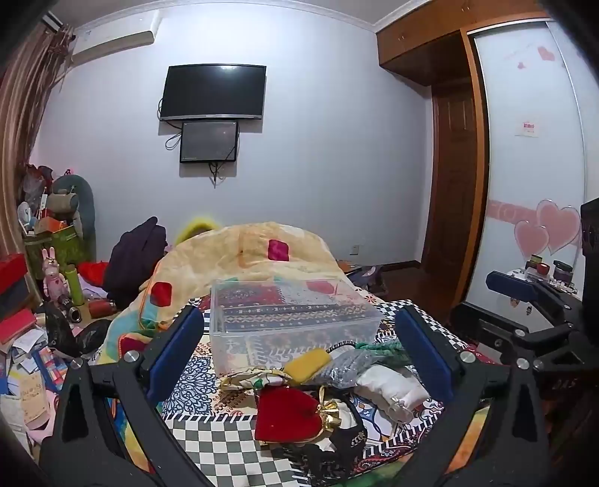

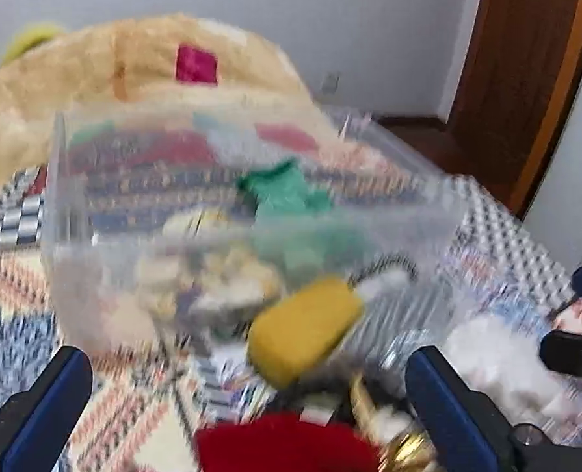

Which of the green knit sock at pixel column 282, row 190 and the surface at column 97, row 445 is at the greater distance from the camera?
The green knit sock at pixel column 282, row 190.
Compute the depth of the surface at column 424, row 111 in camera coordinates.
230.5cm.
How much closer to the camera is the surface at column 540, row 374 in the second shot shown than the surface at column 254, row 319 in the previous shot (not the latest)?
24.3cm.
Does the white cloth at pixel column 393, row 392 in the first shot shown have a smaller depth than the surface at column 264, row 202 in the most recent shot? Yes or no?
Yes.
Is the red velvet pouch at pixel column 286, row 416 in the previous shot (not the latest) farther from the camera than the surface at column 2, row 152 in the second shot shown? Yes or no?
No.
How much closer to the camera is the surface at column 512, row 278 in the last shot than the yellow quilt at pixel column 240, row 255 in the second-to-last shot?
50.1cm.
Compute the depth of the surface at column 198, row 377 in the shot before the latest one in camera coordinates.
25.3cm.
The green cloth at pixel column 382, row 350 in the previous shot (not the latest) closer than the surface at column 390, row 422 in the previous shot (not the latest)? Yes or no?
No.
